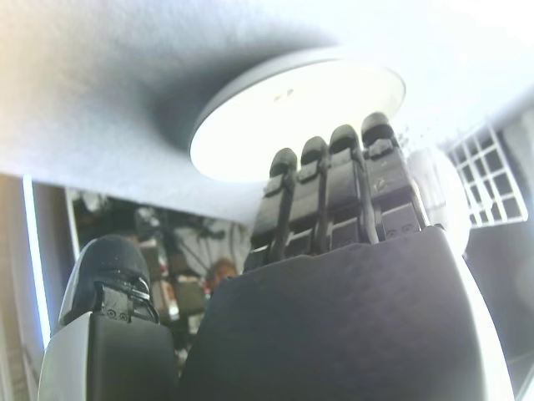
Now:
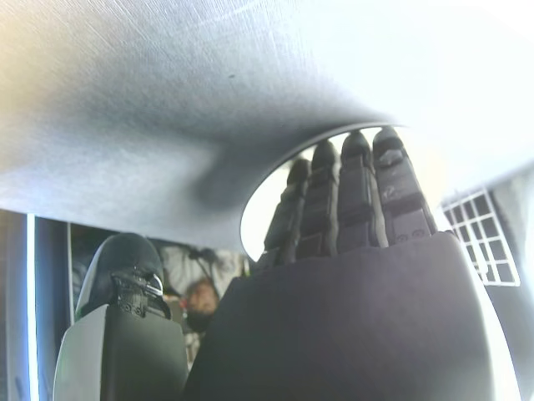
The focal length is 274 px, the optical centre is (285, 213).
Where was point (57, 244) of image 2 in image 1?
[57, 223]
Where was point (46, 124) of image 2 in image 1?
out of view
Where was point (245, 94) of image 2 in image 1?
out of view
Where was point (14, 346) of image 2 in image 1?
[27, 321]
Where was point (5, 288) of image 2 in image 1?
[10, 267]
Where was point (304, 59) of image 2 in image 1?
out of view
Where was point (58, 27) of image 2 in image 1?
out of view
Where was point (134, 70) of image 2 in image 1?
out of view
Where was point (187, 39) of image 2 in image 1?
out of view
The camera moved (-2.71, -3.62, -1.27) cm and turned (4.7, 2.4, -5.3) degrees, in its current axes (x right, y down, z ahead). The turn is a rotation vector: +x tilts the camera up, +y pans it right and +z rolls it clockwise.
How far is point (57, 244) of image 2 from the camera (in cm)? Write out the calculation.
In image 1: (57, 223)
Lens distortion: small
With the camera's turn undone = (57, 223) rotated by (-4.7, -2.4, 5.3) degrees = (35, 224)
Shift in x = 35 - 57 = -22 px
Pixels from centre = 35 - 285 = -250 px
Depth = (focal length * move right - pixels from centre * move ahead) / shift = (274 * (-2.71) - (-250) * (-1.27)) / (-22) = (-742.54 - 317.5) / (-22) = -1060.04 / (-22) = 48.2 cm
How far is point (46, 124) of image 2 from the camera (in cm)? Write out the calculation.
In image 1: out of view, so can't triangulate
Depth ~ 12.3 cm
